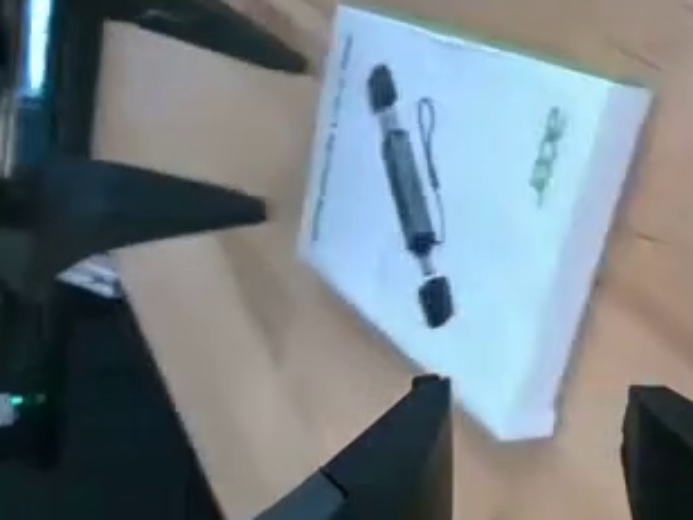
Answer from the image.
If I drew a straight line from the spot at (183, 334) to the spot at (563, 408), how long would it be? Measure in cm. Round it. 30 cm
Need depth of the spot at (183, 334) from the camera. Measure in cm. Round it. 43 cm
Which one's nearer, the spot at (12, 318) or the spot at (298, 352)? the spot at (12, 318)
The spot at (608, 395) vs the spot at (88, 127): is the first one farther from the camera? no
